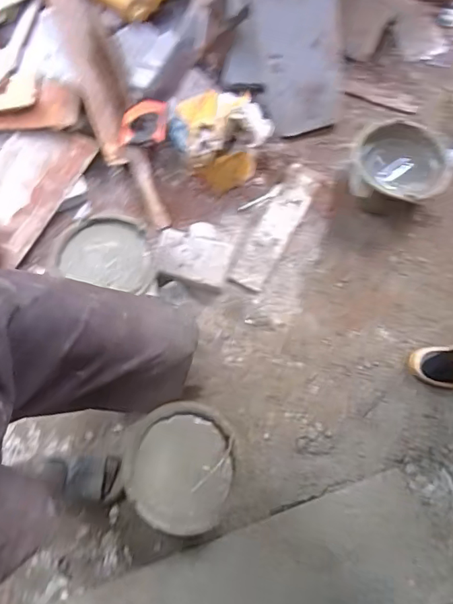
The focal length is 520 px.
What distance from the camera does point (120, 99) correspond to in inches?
61.15

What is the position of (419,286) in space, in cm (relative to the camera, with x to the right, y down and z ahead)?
(54.2, -4.9, 150.8)

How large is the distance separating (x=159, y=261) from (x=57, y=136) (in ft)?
1.701

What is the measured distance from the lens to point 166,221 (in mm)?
1501

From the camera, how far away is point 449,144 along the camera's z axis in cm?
163.9

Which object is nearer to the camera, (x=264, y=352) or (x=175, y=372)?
(x=175, y=372)

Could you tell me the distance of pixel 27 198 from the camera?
1.491 m

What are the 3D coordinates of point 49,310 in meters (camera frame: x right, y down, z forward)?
(-0.205, 0.008, 0.588)

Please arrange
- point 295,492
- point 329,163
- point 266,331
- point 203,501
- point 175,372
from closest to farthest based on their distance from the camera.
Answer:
point 175,372 < point 203,501 < point 295,492 < point 266,331 < point 329,163

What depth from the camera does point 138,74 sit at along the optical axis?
1.567 m

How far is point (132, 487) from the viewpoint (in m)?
1.153

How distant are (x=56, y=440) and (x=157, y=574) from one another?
0.403 meters

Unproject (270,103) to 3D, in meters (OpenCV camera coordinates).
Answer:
(0.128, -0.593, 1.513)

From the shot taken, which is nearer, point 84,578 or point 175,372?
point 175,372

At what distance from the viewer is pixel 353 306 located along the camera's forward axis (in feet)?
4.876

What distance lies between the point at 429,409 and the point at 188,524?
667mm

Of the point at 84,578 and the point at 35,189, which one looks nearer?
the point at 84,578

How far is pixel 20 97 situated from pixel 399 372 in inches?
53.07

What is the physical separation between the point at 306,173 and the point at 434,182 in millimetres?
372

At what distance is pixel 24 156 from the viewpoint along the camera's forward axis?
4.940 ft

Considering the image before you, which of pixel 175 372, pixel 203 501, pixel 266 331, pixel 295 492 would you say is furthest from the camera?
pixel 266 331

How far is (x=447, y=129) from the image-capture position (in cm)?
167.9

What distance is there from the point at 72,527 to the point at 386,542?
0.745 m
